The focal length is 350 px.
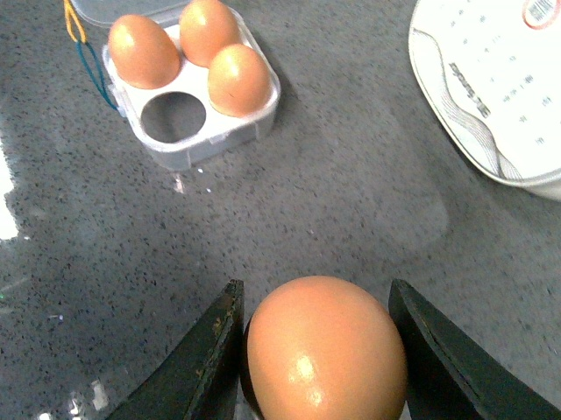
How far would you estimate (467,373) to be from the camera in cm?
6.5

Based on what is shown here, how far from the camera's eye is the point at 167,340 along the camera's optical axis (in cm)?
20.7

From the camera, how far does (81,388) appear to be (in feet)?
0.644

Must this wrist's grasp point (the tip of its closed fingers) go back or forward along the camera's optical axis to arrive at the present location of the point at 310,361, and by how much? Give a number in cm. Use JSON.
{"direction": "back", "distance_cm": 2.7}

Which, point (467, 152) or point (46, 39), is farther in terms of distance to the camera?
point (46, 39)

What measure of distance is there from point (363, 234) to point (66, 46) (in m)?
0.271

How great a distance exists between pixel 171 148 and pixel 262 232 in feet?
0.260

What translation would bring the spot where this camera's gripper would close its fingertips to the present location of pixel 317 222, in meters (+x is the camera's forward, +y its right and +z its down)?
(0.140, 0.017, -0.017)

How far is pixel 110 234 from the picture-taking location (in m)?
0.227

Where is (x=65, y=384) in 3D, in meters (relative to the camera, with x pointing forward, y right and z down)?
(0.196, -0.123, 0.097)

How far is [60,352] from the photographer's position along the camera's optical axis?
20.2 centimetres

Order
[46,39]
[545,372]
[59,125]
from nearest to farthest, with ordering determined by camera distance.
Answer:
[545,372], [59,125], [46,39]

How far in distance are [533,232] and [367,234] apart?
0.122 metres

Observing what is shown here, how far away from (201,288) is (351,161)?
0.459 ft

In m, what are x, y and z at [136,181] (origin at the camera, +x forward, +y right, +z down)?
(0.240, -0.100, -0.023)

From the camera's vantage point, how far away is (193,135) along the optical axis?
245 millimetres

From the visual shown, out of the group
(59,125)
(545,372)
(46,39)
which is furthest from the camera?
(46,39)

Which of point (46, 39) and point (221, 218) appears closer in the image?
point (221, 218)

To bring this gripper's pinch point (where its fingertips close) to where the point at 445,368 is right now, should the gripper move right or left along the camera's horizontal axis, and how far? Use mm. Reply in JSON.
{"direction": "right", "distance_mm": 24}

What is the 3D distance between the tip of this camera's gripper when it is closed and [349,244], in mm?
143

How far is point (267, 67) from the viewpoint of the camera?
22.2cm

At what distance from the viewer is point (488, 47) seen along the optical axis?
0.650 feet

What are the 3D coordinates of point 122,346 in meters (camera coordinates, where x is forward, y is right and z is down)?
(0.205, -0.094, 0.079)

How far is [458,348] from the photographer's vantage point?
0.232 ft

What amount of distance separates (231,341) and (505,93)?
0.690ft

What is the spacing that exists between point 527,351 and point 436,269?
73 mm
